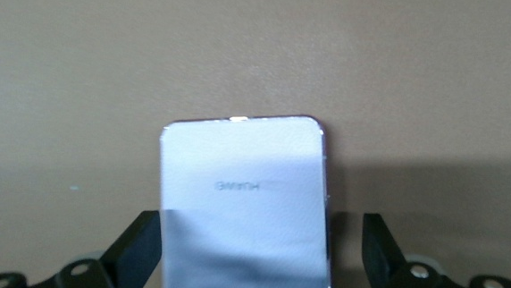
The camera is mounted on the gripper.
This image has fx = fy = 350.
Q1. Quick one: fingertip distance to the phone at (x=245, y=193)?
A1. 1 in

